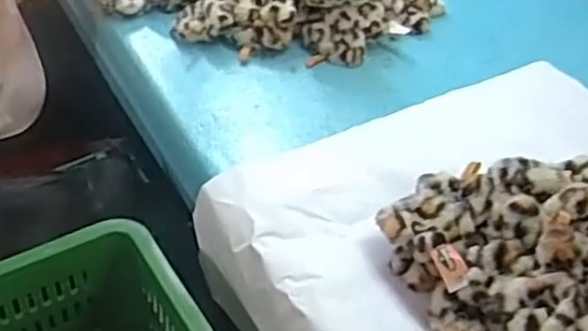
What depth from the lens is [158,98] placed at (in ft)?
2.864

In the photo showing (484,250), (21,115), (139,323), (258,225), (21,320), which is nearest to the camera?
(484,250)

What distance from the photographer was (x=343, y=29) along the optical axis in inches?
37.26

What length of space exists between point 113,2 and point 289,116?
32.8cm

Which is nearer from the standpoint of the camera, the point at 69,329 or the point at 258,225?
the point at 258,225

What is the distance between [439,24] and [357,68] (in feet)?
0.629

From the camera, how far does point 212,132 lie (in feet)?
2.709

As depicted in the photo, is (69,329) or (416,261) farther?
(69,329)

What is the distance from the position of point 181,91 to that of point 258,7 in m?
0.163

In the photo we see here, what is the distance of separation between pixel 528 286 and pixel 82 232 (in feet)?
1.510

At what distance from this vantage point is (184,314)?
0.700 metres

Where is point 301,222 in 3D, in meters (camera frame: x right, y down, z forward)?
(0.008, 0.055, 0.708)

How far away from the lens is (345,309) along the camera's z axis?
0.636 meters

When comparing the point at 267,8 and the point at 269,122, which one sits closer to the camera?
the point at 269,122

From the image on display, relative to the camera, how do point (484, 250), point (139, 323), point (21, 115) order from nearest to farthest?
point (484, 250) → point (139, 323) → point (21, 115)

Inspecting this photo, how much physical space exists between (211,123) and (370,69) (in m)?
0.230

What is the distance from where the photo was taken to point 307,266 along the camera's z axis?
26.44 inches

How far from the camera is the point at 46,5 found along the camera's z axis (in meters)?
1.191

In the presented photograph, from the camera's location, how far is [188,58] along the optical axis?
93.5 cm

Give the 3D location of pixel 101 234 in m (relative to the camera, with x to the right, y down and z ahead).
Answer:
(-0.205, 0.072, 0.780)

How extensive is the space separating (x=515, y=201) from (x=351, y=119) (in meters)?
0.282

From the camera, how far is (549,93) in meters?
1.006

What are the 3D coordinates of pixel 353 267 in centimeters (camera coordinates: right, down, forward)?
(5.6, 9.4, 66.6)
